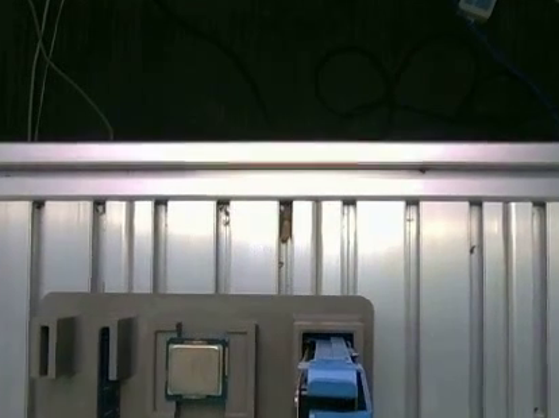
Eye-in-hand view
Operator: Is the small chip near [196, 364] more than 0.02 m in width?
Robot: yes
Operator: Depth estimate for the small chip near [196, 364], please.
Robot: The camera is 315 mm from the small chip near [196, 364].
